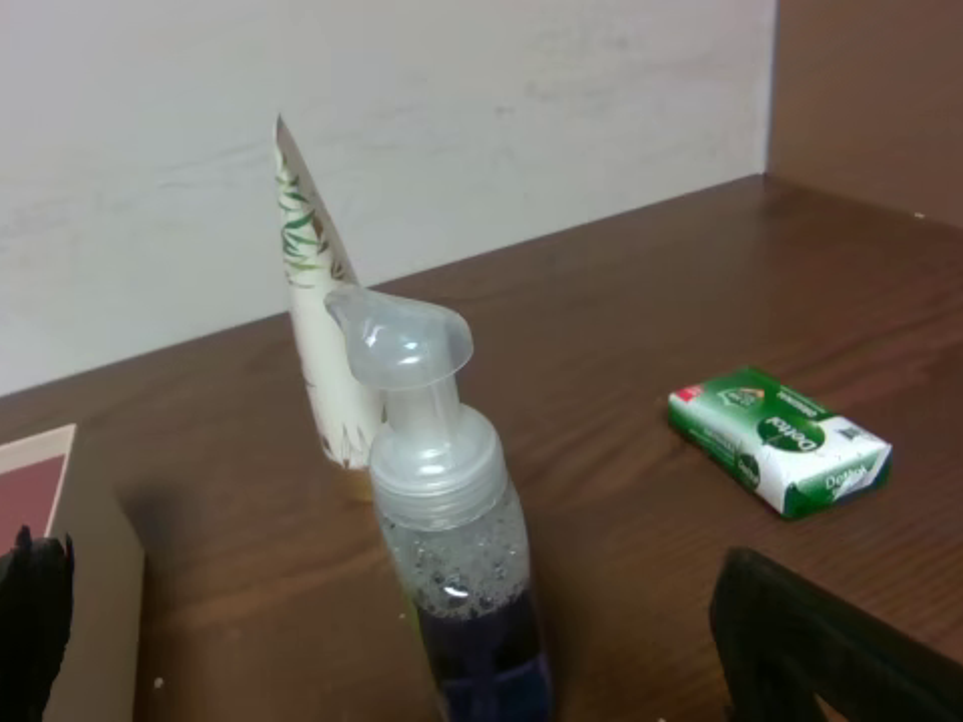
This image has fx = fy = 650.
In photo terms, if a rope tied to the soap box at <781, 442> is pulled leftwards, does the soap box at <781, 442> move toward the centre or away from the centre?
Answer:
toward the centre
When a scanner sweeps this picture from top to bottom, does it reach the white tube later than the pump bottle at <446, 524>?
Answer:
no
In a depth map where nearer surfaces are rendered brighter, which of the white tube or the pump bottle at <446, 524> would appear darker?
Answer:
the white tube
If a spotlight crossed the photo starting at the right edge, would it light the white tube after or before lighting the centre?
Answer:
after
